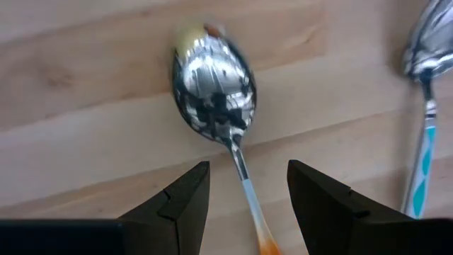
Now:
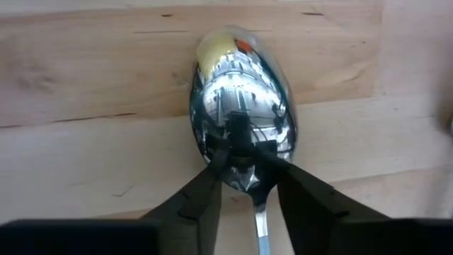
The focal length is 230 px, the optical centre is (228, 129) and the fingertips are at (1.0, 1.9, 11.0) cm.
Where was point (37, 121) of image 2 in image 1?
[62, 111]
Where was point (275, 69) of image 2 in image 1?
[239, 50]
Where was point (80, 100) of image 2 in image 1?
[89, 91]
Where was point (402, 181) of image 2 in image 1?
[369, 125]
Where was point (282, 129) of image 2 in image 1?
[247, 94]
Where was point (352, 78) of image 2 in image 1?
[305, 41]
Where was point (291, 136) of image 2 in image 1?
[254, 97]
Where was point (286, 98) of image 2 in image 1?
[248, 71]
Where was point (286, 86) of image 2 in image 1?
[248, 63]
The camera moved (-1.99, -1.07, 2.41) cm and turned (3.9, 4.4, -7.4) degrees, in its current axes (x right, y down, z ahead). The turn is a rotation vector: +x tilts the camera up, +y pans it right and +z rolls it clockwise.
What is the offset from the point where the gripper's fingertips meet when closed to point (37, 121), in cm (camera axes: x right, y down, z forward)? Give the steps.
Same point in image 1: (62, 111)
Lens distortion: small
Without the rotation = (62, 111) rotated by (-3.9, -4.4, 7.4) degrees = (38, 102)
Disparity in y = 102 - 121 = -19 px
Pixels from centre = 102 - 129 = -27 px
Depth = (focal length · move down - pixels from centre · move ahead) / disparity = (230 · (-1.07) - (-27) · 2.41) / (-19) = (-246.1 - (-65.07)) / (-19) = -181.03 / (-19) = 9.5 cm
Right of the camera = (x - centre x) · depth / focal length = (37 - 228) · 9.5 / 230 = -7.9 cm
Down from the camera = (y - centre y) · depth / focal length = (121 - 129) · 9.5 / 230 = -0.3 cm
Offset = (right, down, depth) - fingertips = (-7.9, -0.3, 9.5) - (1.0, 1.9, 11.0) = (-8.9, -2.2, -1.5) cm
Between the fingers? no
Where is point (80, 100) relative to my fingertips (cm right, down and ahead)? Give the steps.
Same point in image 1: (89, 91)
Lens distortion: small, but there's too little parallax to triangulate reliably
Depth by eye ≈ 9.1 cm
Right of the camera = (x - centre x) · depth / focal length = (80 - 228) · 9.1 / 230 = -5.9 cm
Down from the camera = (y - centre y) · depth / focal length = (100 - 129) · 9.1 / 230 = -1.1 cm
Offset = (right, down, depth) - fingertips = (-5.9, -1.1, 9.1) - (1.0, 1.9, 11.0) = (-6.9, -3.0, -1.9) cm
Between the fingers? no
